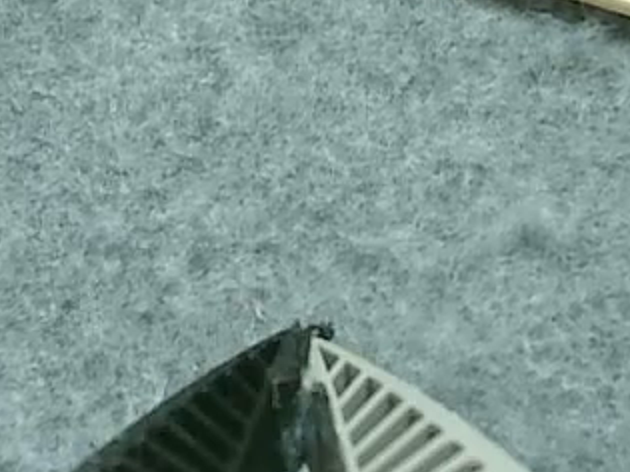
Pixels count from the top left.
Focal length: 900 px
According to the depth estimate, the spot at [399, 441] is eleven centimetres from the camera.
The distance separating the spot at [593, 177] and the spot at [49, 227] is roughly ten centimetres.
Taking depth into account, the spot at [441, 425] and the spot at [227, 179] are eight centimetres apart.
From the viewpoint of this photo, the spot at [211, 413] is eleven centimetres away.
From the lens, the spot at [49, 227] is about seventeen centimetres away.
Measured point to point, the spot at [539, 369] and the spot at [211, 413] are six centimetres apart.
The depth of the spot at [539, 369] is fifteen centimetres.
